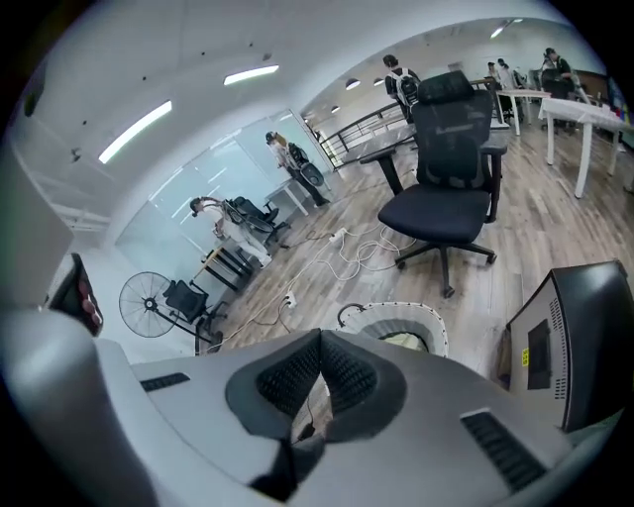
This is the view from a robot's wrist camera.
Locate a black office chair with one point.
Answer:
(448, 183)
Between the point at (202, 338) and the point at (205, 184), how far is it (metres)? Answer in a sentence.
Answer:
distance from the point at (205, 184) to the point at (202, 338) is roughly 3.26m
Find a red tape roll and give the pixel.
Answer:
I don't see the red tape roll anywhere in the frame.
Where in the image do you see the basket, and how far from the camera (in metres)?
Answer:
(393, 312), 0.54m
